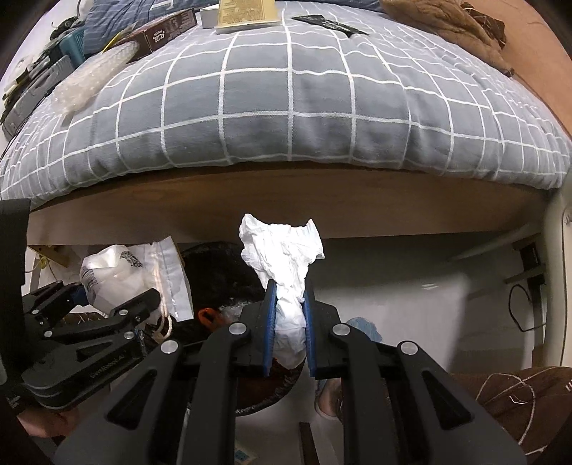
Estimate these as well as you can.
Q: Quick one: depth of the spot at pixel (224, 234)? Answer in cm.
A: Approximately 32.2 cm
Q: Quick one: depth of the spot at pixel (162, 84)? Answer in cm.
A: Approximately 12.4 cm
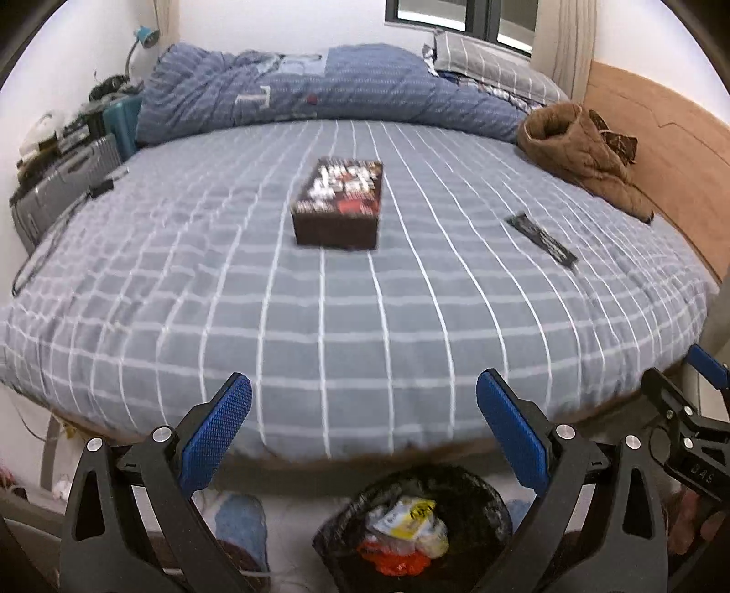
Q: Quick one: depth of the spot at pixel (532, 328)? Answer in cm.
A: Approximately 22.2 cm
Q: Quick one: depth of the spot at pixel (318, 183)? Answer in cm.
A: Approximately 30.7 cm
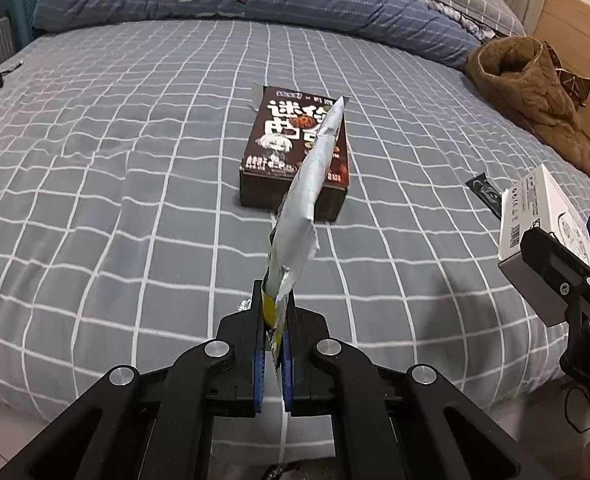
Q: Quick one: depth of the spot at pixel (514, 255)? Answer in cm.
A: Approximately 12.9 cm
Q: Quick one: depth of the spot at pixel (425, 450)? Answer in cm.
A: Approximately 4.5 cm
